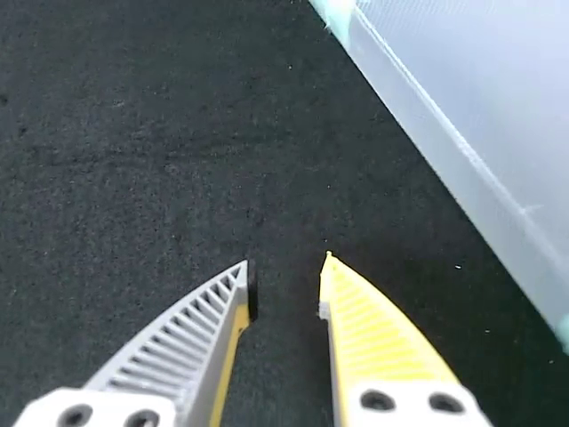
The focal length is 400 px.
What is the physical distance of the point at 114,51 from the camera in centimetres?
21.2

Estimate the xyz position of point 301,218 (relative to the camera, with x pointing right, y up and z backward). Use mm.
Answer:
(11, -4, -166)

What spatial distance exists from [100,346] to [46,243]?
5.5 cm

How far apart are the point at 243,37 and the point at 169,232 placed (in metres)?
0.104

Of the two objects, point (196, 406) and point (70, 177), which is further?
point (70, 177)

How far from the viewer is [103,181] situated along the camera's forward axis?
0.618ft

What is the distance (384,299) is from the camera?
0.106 meters

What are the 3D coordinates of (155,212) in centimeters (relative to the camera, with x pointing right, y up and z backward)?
(-5.2, -0.2, -17.8)

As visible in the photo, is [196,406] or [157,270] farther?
[157,270]

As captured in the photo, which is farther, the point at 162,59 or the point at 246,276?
the point at 162,59

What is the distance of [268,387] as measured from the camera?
14.8 cm

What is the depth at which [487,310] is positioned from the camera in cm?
14.6

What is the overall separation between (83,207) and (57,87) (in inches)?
2.78

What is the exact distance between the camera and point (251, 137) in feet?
0.600

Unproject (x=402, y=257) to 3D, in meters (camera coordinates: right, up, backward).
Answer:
(0.049, -0.019, -0.156)

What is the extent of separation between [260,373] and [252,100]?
118 mm

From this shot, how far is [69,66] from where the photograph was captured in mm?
213

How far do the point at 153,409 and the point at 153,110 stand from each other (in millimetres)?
155

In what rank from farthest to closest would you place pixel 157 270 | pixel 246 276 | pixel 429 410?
pixel 157 270 > pixel 246 276 > pixel 429 410

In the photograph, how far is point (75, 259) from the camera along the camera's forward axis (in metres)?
0.177

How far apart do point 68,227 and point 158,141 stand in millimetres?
56

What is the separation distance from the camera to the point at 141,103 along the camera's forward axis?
198mm

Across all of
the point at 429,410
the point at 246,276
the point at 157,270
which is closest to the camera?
the point at 429,410
